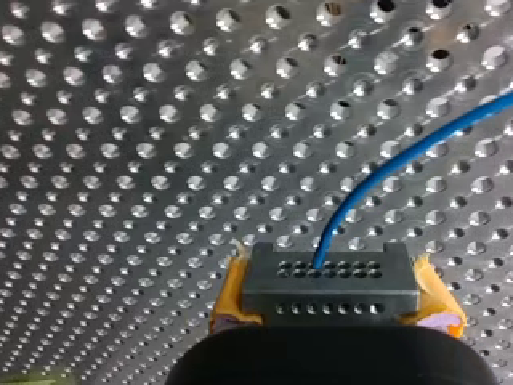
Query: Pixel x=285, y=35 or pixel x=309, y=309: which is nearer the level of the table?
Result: pixel x=285, y=35
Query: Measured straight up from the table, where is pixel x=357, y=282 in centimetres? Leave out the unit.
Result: 11
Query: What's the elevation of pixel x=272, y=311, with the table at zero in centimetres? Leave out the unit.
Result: 12
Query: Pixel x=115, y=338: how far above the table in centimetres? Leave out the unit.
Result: 0
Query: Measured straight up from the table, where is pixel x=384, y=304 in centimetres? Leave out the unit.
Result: 11
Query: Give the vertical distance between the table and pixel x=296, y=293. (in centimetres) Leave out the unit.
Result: 11
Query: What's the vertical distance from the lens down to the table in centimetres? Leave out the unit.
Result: 18
